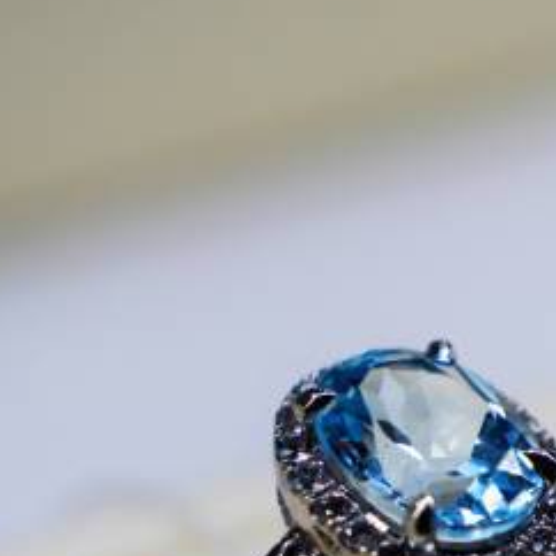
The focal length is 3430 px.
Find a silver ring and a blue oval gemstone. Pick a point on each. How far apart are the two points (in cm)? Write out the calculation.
Silver ring: pixel (396, 547), depth ≈ 14.3 cm
Blue oval gemstone: pixel (428, 444), depth ≈ 14.8 cm
Offset in the image plane ≈ 0.5 cm
Depth offset = 14.8 - 14.3 = 0.5 cm
Distance = √(offset in the image plane² + depth offset²) = √(0.5² + 0.5²) = 0.7 cm
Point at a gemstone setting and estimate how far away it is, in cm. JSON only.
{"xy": [405, 550], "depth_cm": 14.3}
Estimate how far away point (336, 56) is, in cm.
22.0
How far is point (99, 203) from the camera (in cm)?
22.0
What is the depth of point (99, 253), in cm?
21.9
